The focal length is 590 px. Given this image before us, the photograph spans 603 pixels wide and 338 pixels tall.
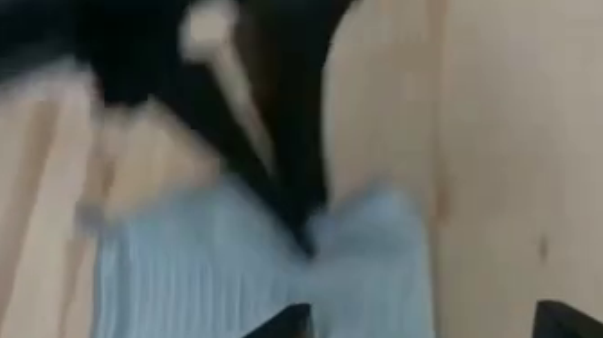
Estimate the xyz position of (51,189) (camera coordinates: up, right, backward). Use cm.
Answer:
(-1.3, -14.1, -34.8)

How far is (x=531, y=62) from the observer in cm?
22.9

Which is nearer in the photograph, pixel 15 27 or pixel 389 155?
pixel 15 27

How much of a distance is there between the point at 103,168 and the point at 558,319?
28.8 cm

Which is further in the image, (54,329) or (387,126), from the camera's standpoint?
(54,329)

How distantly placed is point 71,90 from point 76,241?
0.114m

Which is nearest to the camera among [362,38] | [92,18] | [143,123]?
[92,18]

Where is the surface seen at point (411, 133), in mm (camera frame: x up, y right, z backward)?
(14, 46, -243)

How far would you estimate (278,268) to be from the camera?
9.50 inches

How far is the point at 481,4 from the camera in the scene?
0.256 m

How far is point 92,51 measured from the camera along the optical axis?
143 millimetres

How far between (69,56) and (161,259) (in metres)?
0.150

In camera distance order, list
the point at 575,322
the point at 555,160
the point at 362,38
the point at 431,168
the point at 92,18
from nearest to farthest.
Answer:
the point at 575,322, the point at 92,18, the point at 555,160, the point at 431,168, the point at 362,38

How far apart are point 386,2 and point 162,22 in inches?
6.54

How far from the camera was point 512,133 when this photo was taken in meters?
0.219

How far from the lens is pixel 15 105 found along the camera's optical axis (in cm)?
41.0

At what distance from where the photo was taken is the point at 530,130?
216 mm

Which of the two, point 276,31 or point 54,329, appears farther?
point 54,329

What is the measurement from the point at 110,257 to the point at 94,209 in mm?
36

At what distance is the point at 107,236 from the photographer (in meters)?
0.306

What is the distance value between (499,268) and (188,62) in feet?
0.407

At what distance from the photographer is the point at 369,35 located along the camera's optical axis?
28.1 centimetres

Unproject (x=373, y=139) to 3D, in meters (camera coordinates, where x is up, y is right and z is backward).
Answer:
(0.012, 0.032, -0.251)
